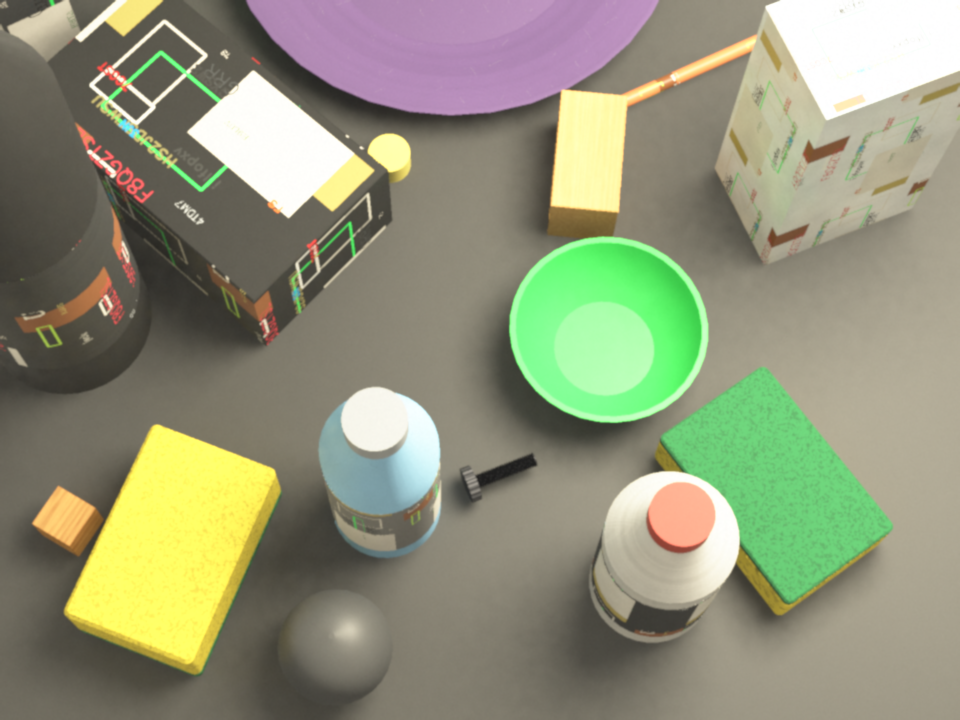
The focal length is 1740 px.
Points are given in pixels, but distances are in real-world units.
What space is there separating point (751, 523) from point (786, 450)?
44mm

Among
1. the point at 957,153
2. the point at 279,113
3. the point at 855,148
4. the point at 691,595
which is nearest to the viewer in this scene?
the point at 691,595

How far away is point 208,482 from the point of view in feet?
2.885

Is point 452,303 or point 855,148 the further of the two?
point 452,303

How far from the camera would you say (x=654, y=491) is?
805 mm

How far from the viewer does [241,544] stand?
869 millimetres

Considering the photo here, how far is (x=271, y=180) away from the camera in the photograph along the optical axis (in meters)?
0.908

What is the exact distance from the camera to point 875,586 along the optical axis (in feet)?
2.973

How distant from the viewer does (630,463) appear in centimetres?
92.7

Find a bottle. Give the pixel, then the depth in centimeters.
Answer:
(382, 472), 79.8 centimeters

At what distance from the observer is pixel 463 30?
3.317 ft

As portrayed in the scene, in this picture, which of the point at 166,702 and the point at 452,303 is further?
the point at 452,303

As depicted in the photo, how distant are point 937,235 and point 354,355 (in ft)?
1.090

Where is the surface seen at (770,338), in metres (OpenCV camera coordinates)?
(0.159, -0.012, 0.953)

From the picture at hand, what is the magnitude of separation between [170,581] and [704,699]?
275mm

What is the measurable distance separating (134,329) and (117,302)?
0.044m

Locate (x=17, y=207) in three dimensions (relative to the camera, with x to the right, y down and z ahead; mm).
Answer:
(-195, -64, 733)

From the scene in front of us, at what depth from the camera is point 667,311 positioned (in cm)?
94.2
